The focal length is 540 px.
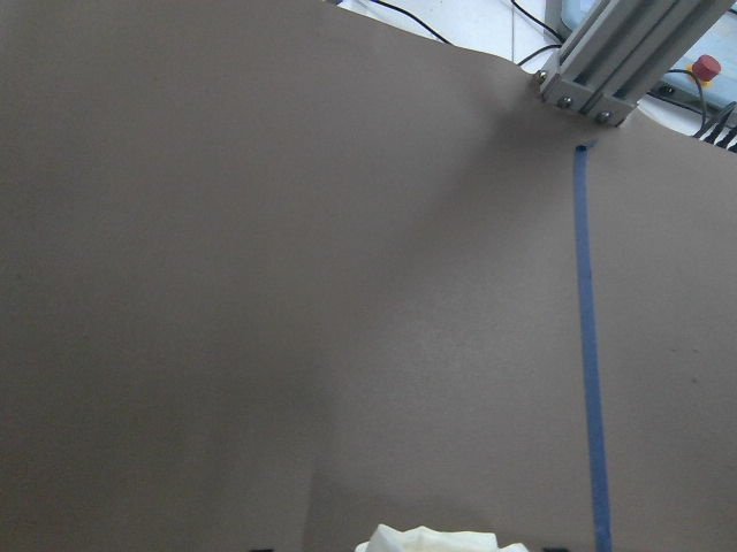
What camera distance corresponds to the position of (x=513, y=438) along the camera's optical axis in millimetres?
268

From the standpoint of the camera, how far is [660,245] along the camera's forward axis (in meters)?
0.364

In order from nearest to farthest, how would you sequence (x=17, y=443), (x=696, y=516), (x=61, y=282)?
(x=17, y=443) < (x=61, y=282) < (x=696, y=516)

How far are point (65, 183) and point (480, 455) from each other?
0.241 meters

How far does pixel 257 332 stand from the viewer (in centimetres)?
25.4

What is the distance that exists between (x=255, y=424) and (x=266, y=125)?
0.172 metres

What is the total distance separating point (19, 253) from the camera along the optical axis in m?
0.239

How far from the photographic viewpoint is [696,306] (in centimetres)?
34.8

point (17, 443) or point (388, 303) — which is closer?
point (17, 443)

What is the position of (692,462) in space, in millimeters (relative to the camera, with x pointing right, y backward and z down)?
(178, -293, 101)

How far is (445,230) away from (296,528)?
178mm

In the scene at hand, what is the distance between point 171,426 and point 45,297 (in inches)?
3.14

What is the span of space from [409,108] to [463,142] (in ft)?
0.137

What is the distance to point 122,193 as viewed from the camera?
26.6 centimetres

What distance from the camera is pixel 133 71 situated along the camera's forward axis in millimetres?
301

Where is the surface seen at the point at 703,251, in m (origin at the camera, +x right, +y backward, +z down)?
(0.234, -0.375, -0.020)

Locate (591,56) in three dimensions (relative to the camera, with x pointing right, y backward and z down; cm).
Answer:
(14.7, -35.3, -14.7)

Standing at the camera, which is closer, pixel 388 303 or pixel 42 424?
pixel 42 424

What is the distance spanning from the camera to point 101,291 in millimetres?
242

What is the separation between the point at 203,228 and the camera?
271 millimetres

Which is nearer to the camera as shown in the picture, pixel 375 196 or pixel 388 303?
pixel 388 303

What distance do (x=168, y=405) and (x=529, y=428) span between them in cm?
17.4

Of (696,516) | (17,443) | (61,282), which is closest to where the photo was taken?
(17,443)
